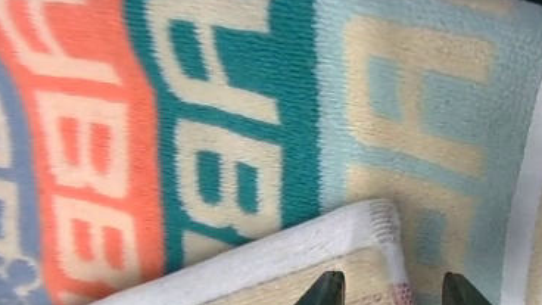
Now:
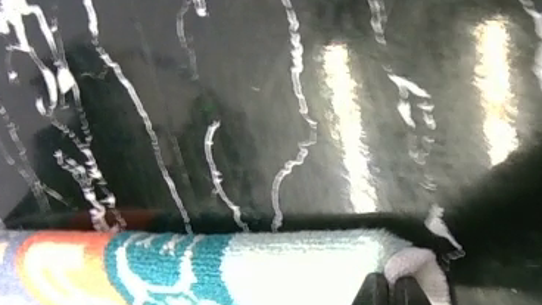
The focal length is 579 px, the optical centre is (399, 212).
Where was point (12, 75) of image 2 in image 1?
out of view
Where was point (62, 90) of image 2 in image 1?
out of view
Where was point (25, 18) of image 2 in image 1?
out of view
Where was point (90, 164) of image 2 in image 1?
out of view
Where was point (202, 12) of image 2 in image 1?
out of view
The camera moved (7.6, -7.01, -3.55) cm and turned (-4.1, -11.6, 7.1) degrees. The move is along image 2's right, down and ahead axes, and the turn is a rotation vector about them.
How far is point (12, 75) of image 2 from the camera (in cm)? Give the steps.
Same point in image 1: out of view, so can't triangulate
Estimated depth ≈ 21.6 cm
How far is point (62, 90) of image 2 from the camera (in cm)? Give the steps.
Same point in image 1: out of view, so can't triangulate
Estimated depth ≈ 20.4 cm
